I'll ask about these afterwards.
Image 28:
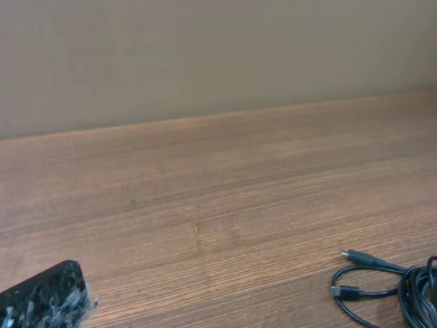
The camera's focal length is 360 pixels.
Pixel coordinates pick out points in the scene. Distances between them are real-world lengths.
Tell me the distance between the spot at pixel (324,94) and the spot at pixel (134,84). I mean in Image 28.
34.9 centimetres.
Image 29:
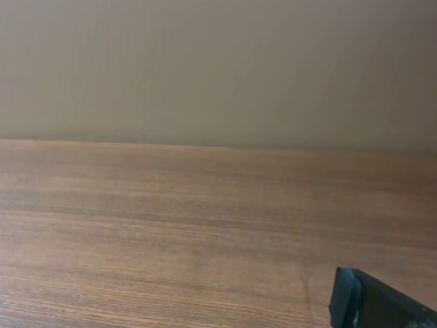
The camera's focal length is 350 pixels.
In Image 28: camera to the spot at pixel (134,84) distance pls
59.7 centimetres.
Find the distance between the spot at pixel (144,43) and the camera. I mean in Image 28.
56.9 centimetres.
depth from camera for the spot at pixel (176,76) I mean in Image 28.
60.6 centimetres.
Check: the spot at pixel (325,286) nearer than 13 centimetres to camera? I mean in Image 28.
Nope.
